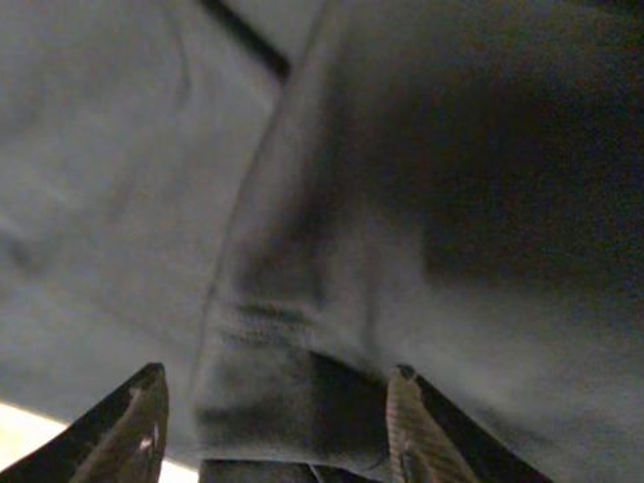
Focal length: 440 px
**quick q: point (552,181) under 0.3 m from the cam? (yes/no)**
Yes.

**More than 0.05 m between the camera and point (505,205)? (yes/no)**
Yes.

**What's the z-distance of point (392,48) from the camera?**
The distance between the lens and point (392,48) is 0.128 m.

